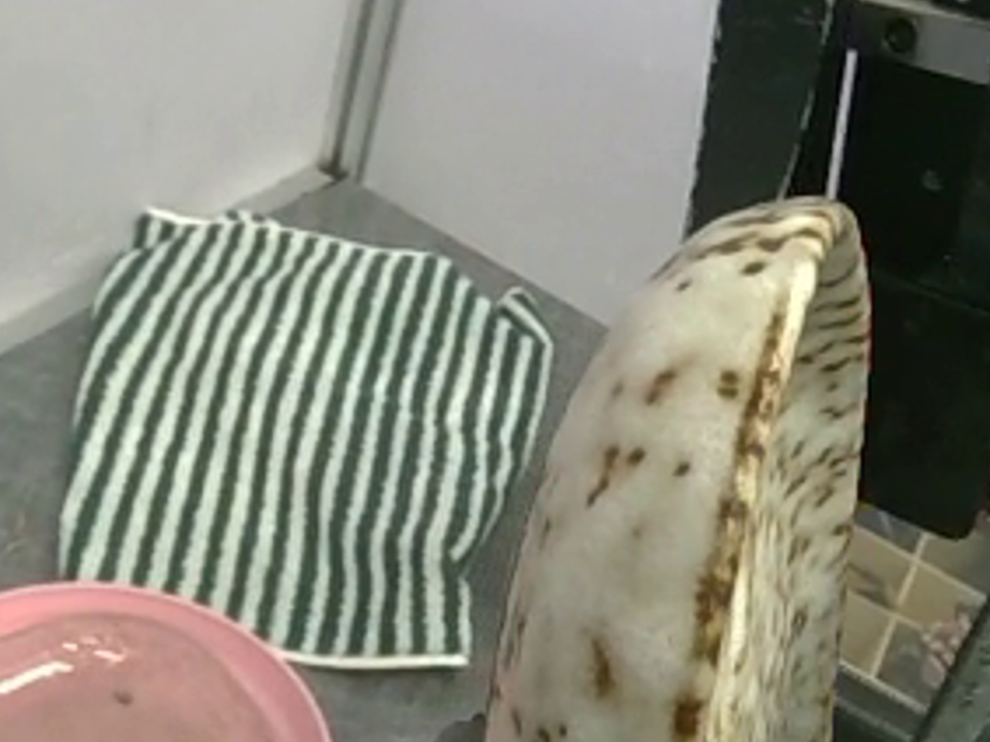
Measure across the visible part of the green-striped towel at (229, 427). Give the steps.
Actual span ≈ 23.8 cm
Endpoints: (77, 394), (508, 489)
Span in pixels = √((508 - 77)² + (489 - 394)²) = 441 px
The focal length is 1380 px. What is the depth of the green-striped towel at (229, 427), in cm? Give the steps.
Distance from the camera = focal length × actual span / span in pixels = 1380 × 23.8 / 441 = 74.5 cm
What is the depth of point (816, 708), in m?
0.208
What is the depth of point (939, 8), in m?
0.221
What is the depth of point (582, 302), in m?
1.031
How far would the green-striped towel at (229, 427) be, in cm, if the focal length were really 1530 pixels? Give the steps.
Distance from the camera = focal length × actual span / span in pixels = 1530 × 23.8 / 441 = 82.6 cm
